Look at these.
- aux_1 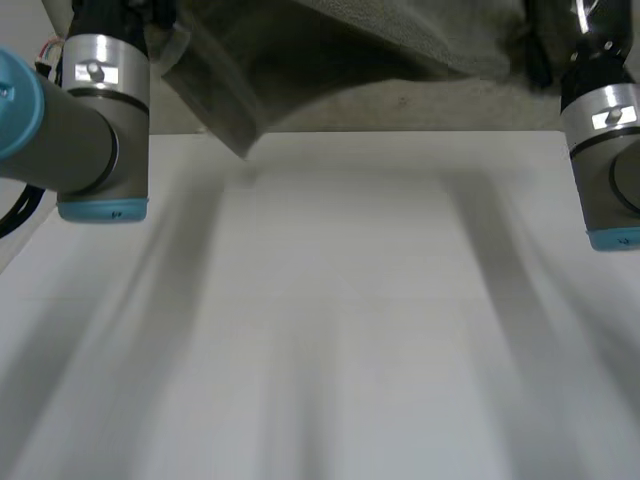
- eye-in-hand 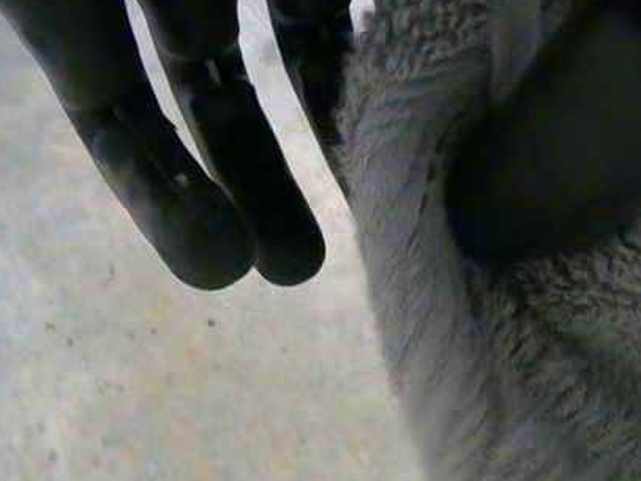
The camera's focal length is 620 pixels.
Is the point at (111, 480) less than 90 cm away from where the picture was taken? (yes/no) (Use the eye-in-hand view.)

yes

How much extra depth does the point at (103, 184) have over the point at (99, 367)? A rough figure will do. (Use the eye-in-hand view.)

14 cm

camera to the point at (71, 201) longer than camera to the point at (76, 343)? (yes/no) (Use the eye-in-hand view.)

yes

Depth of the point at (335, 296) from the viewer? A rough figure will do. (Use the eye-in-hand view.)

63 cm

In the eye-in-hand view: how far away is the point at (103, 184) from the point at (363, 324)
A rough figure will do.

39 cm

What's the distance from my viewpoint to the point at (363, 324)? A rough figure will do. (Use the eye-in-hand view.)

60 cm

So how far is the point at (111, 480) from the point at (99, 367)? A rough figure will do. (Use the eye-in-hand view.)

12 cm

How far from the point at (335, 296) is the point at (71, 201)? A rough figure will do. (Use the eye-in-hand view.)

37 cm

